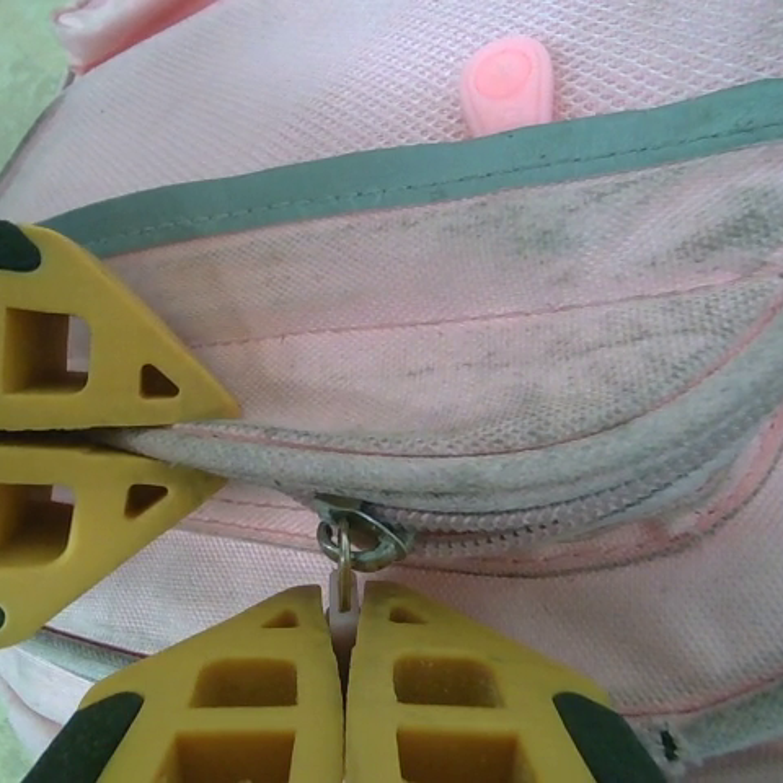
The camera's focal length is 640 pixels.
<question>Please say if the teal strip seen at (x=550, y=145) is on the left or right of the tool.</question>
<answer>right</answer>
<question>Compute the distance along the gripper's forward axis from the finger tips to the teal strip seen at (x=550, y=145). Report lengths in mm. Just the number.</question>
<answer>25</answer>
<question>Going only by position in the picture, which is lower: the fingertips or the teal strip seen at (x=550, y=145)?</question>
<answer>the fingertips</answer>
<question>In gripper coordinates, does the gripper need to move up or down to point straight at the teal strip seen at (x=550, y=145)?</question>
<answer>up</answer>
